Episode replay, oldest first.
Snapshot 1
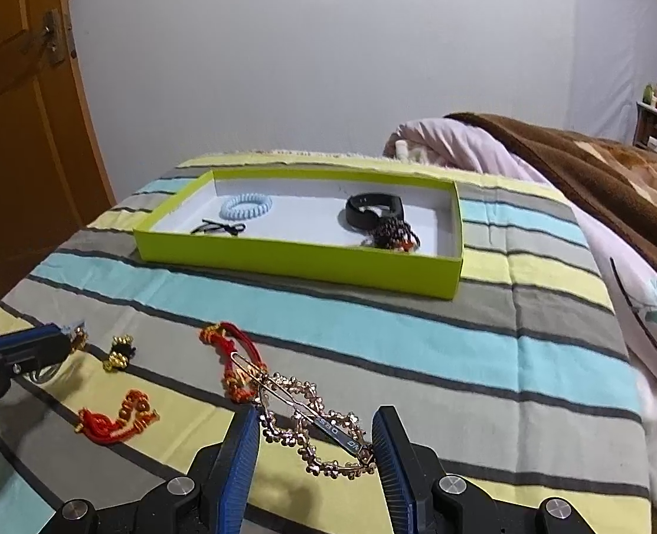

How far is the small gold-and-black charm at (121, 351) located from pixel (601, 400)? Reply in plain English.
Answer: Straight-line distance, the small gold-and-black charm at (121, 351) to pixel (601, 400): 31.7 centimeters.
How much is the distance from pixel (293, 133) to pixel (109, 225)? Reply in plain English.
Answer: The direct distance between pixel (293, 133) and pixel (109, 225) works out to 106.8 centimeters.
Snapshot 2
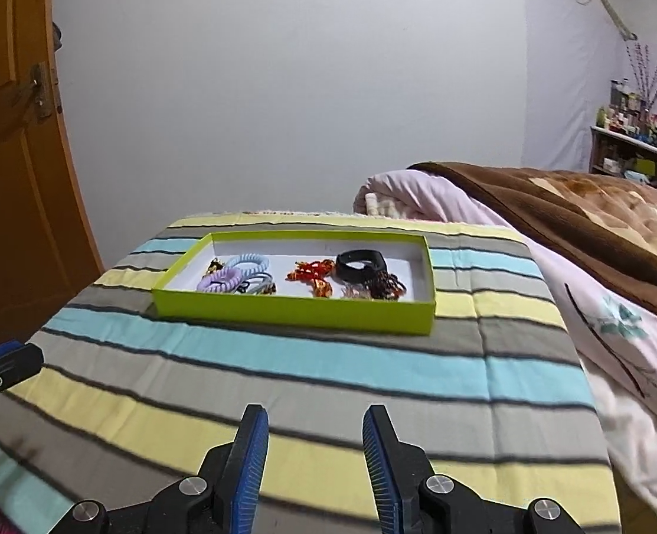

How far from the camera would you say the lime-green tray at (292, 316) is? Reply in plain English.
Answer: The image puts the lime-green tray at (292, 316) at a depth of 32.4 centimeters.
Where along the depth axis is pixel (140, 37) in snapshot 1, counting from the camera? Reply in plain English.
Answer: The distance from the camera to pixel (140, 37) in snapshot 1 is 99.9 centimeters.
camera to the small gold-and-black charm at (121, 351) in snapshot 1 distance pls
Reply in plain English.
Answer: The depth at the small gold-and-black charm at (121, 351) in snapshot 1 is 21.4 centimeters.
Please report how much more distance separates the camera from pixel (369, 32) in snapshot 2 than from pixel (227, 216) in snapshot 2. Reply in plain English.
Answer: Relative to pixel (227, 216) in snapshot 2, pixel (369, 32) in snapshot 2 is further back by 64.9 centimeters.
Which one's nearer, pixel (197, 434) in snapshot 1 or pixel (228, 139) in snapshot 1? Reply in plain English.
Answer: Comparing pixel (197, 434) in snapshot 1 and pixel (228, 139) in snapshot 1, the smaller distance from the camera belongs to pixel (197, 434) in snapshot 1.
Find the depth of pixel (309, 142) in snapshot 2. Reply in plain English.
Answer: Judging by eye, pixel (309, 142) in snapshot 2 is 141.6 centimeters from the camera.
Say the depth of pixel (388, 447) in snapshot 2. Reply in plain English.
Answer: Pixel (388, 447) in snapshot 2 has a depth from the camera of 8.9 centimeters.
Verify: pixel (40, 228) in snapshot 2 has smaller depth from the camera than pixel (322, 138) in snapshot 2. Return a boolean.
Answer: true
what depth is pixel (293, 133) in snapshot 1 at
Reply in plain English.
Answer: The distance from the camera to pixel (293, 133) in snapshot 1 is 134.7 centimeters.
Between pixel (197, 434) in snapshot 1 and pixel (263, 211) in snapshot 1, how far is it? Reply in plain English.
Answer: A string stretched from pixel (263, 211) in snapshot 1 to pixel (197, 434) in snapshot 1 would measure 24.5 centimeters.
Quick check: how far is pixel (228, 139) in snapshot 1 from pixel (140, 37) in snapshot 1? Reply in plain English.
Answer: Straight-line distance, pixel (228, 139) in snapshot 1 to pixel (140, 37) in snapshot 1: 55.6 centimeters.
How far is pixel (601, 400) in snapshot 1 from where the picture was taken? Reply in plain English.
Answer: Looking through the camera, pixel (601, 400) in snapshot 1 is about 16.7 centimeters away.
